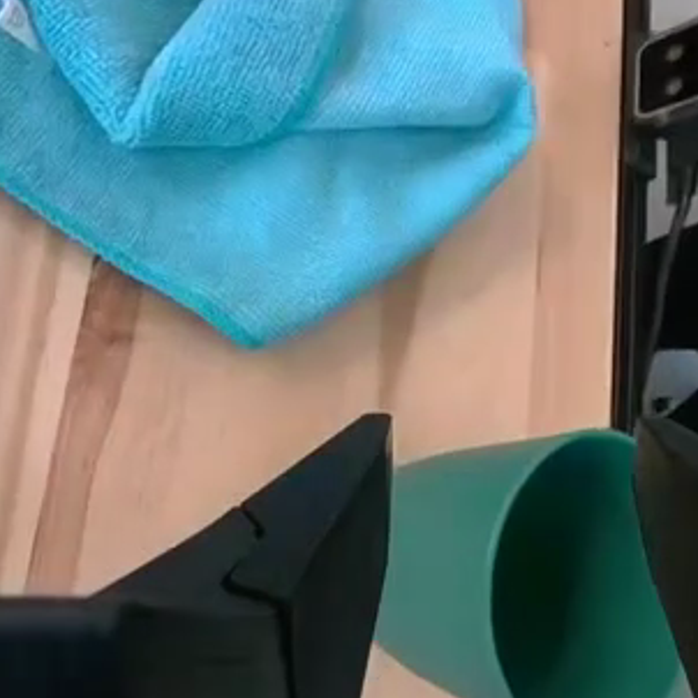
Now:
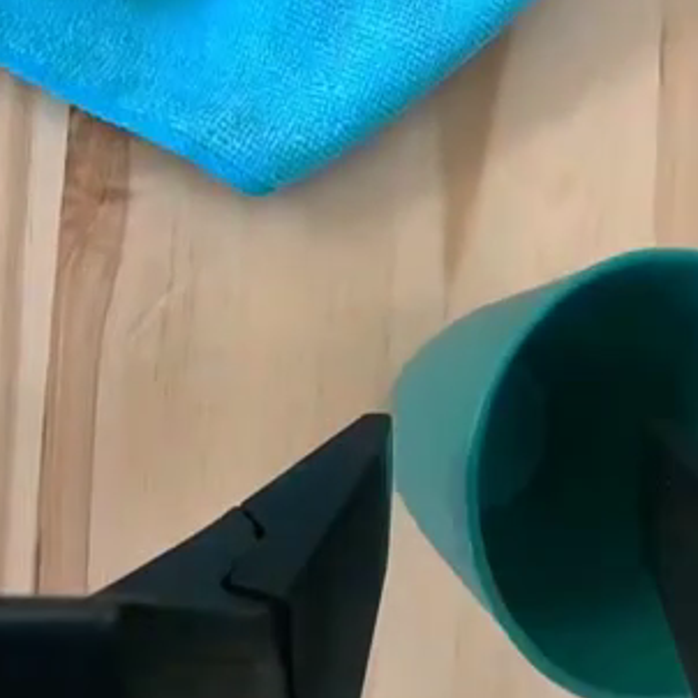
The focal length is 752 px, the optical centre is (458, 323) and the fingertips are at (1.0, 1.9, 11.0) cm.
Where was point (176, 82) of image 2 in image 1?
[193, 251]
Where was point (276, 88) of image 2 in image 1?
[273, 266]
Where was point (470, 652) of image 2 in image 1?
out of view
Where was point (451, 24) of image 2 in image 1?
[409, 229]
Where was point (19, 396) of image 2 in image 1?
[16, 514]
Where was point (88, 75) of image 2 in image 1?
[121, 237]
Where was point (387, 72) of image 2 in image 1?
[360, 261]
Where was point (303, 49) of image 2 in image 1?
[297, 237]
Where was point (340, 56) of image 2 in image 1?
[325, 246]
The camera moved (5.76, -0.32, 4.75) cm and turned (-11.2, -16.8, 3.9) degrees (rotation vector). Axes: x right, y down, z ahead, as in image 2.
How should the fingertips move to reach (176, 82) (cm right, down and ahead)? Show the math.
Match in image 1: (193, 251)
Lens distortion: small
Without the rotation = (193, 251) rotated by (11.2, 16.8, -3.9) degrees = (410, 116)
Parallax in x = 410 − 176 = 234 px
Pixels from centre = 410 − 458 = -48 px
Depth = (focal length × move right − pixels from centre × move ahead) / parallax = (752 × 5.76 − (-48) × 4.75) / 234 = (4331.52 − (-228)) / 234 = 4559.52 / 234 = 19.5 cm
Right of the camera = (x − centre x) × depth / focal length = (176 − 458) × 19.5 / 752 = -7.3 cm
Down from the camera = (y − centre y) × depth / focal length = (82 − 323) × 19.5 / 752 = -6.2 cm
From the fingertips = (right, down, depth) − fingertips = (-7.3, -6.2, 19.5) − (1.0, 1.9, 11.0) = (-8.3, -8.1, 8.5) cm
If I closed now, would that point be between the fingertips? no
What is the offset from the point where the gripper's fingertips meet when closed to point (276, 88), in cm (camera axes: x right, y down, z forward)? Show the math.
Match in image 1: (273, 266)
Lens distortion: small
Without the rotation = (273, 266) rotated by (11.2, 16.8, -3.9) degrees = (487, 122)
Parallax in x = 487 − 276 = 211 px
Pixels from centre = 487 − 458 = 29 px
Depth = (focal length × move right − pixels from centre × move ahead) / parallax = (752 × 5.76 − 29 × 4.75) / 211 = (4331.52 − 137.75) / 211 = 4193.77 / 211 = 19.9 cm
Right of the camera = (x − centre x) × depth / focal length = (276 − 458) × 19.9 / 752 = -4.8 cm
Down from the camera = (y − centre y) × depth / focal length = (88 − 323) × 19.9 / 752 = -6.2 cm
From the fingertips = (right, down, depth) − fingertips = (-4.8, -6.2, 19.9) − (1.0, 1.9, 11.0) = (-5.8, -8.1, 8.9) cm
If I closed now, would that point be between the fingertips? no
